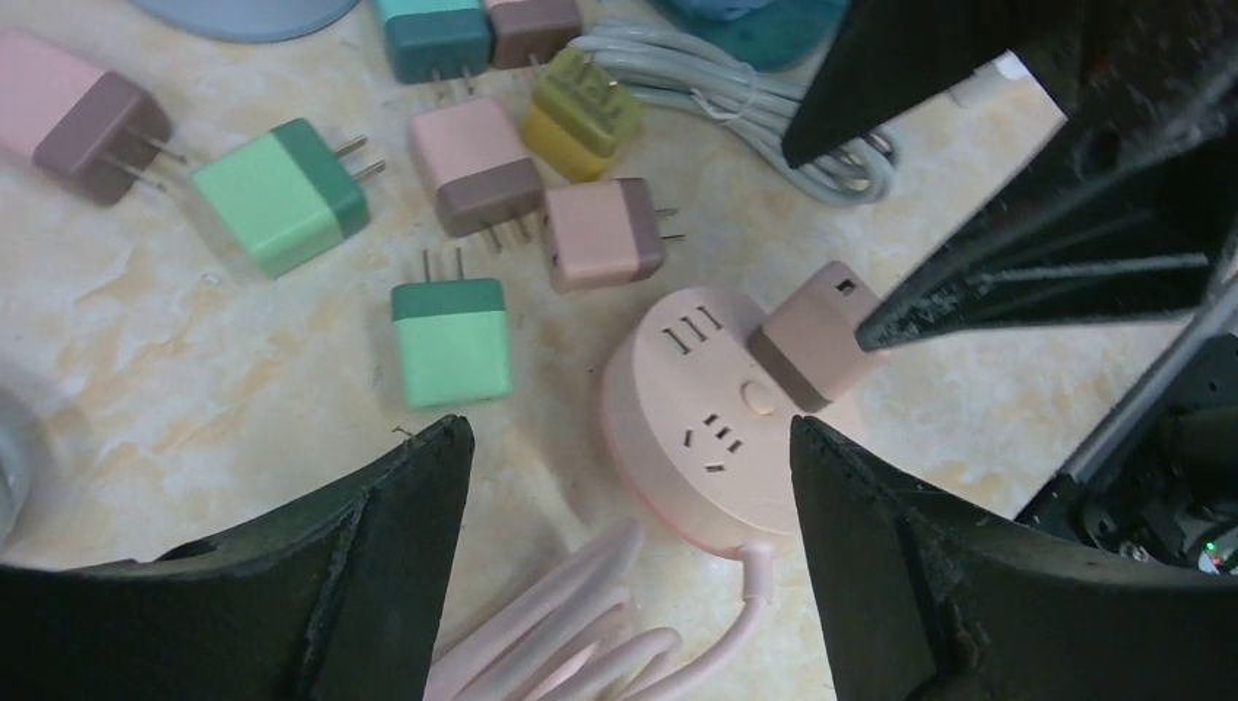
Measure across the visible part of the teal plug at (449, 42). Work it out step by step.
Physical size ≈ 4.3 cm
Edge pixels: (384, 42), (491, 42)
Size in pixels = 491 − 384 = 107 px
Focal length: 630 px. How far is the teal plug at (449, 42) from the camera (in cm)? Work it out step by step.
Depth = focal length × physical size / size in pixels = 630 × 4.3 / 107 = 25.3 cm
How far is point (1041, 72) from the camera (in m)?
0.189
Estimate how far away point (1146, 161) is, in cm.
11.3
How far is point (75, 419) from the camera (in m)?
0.210
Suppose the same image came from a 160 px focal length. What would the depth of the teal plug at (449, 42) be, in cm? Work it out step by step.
Depth = focal length × physical size / size in pixels = 160 × 4.3 / 107 = 6.4 cm
